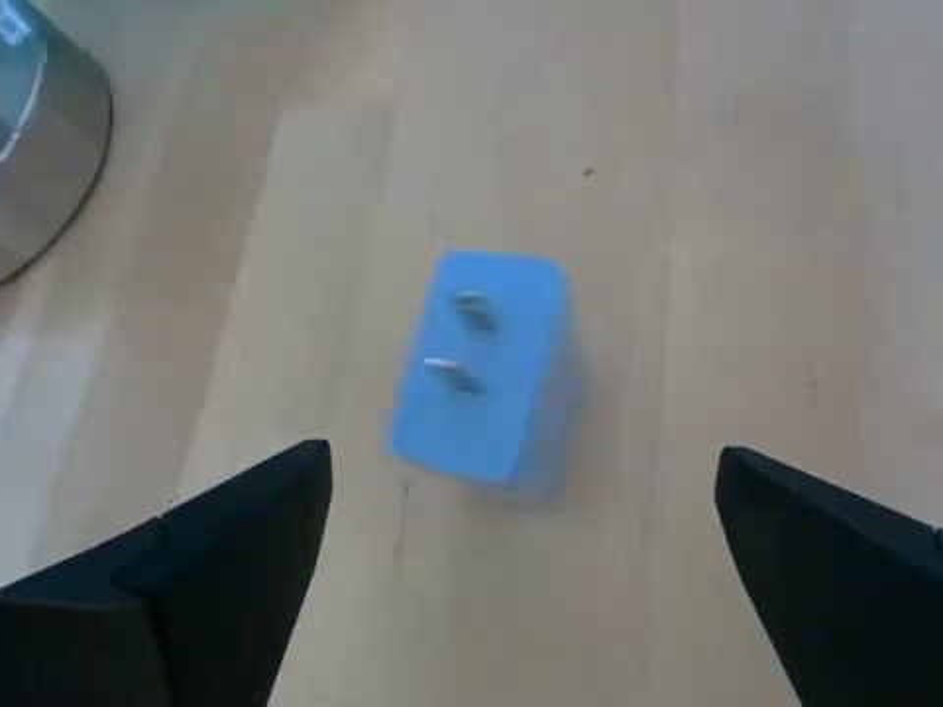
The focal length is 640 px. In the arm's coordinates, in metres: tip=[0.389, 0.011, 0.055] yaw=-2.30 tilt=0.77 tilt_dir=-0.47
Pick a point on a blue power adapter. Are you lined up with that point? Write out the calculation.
Blue power adapter: at (486, 368)
Going straight down, the gripper lands at: (530, 483)
Offset right in the picture ≈ -0.007 m
Offset up in the picture ≈ 0.021 m
Picture right, in the arm's axes = (cos(yaw), sin(yaw)) = (cos(-2.30), sin(-2.30)) = (-0.666, -0.746)
Picture up, in the arm's axes = (-sin(yaw), cos(yaw)) = (0.746, -0.666)
Move = offset right × picture right + offset up × picture up = -0.007 × (-0.666, -0.746) + 0.021 × (0.746, -0.666) = (0.020, -0.009) m
New position = tip + move = (0.389, 0.011) + (0.020, -0.009) = (0.409, 0.002) m
Length of the move = √(0.020² + (-0.009)²) = 0.022 m
Lined up (within 0.02 m)? 0.022 ≥ 0.02, so no
